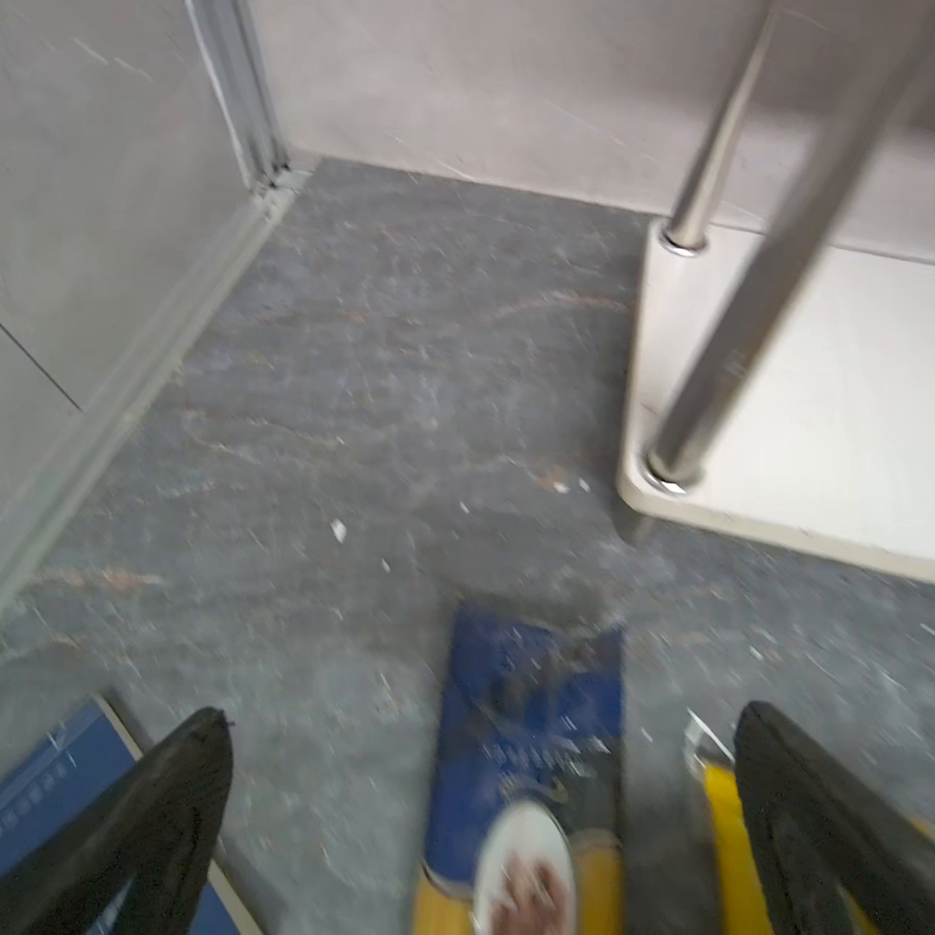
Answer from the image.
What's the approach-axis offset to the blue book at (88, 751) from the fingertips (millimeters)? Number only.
87
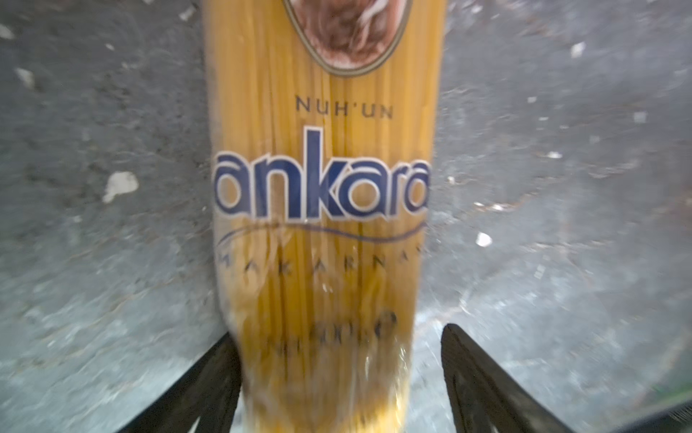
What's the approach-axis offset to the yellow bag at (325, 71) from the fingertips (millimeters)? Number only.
13
